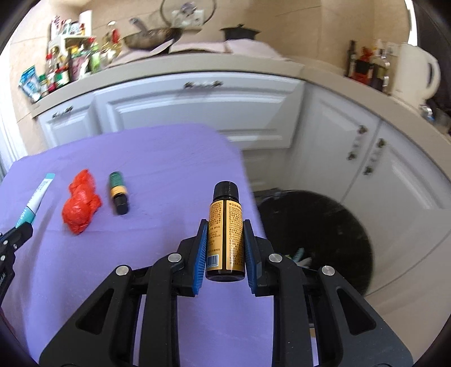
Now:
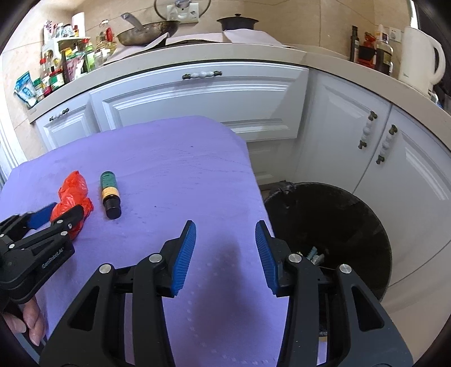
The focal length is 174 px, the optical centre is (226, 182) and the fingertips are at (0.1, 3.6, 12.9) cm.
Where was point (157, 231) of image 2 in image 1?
[163, 226]
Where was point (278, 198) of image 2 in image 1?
[267, 204]
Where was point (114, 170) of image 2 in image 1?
[122, 170]
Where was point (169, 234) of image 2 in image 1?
[177, 230]
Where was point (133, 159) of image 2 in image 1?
[139, 161]
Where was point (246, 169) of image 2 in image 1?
[242, 176]
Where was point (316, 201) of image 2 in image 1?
[303, 208]
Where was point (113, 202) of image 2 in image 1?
[122, 200]
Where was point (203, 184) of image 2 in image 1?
[204, 187]
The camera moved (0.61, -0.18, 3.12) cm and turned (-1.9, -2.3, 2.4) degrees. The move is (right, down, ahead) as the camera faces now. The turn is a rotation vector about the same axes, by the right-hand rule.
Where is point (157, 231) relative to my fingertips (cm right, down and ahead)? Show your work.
In image 1: (163, 226)
Lens distortion: too large to triangulate
Depth by eye ≈ 15.6 cm
Right of the camera ≈ -6.7 cm
Down from the camera ≈ 4.8 cm
From the fingertips = (right, down, depth) - fingertips = (-6.7, 4.8, 15.6) - (0.1, 3.6, 12.9) = (-6.8, 1.2, 2.7) cm
Between the fingers? no
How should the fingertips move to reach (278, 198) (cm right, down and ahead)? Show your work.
In image 1: (267, 204)
Lens distortion: small
Corrected for the turn = (267, 204) rotated by (1.9, 2.3, -2.4) degrees = (275, 196)
Shift in x = 275 - 278 = -3 px, too small to triangulate
Depth by eye ≈ 30.0 cm
Right of the camera ≈ 9.3 cm
Down from the camera ≈ 2.9 cm
From the fingertips = (right, down, depth) - fingertips = (9.3, 2.9, 30.0) - (0.1, 3.6, 12.9) = (9.2, -0.7, 17.1) cm
Between the fingers? no
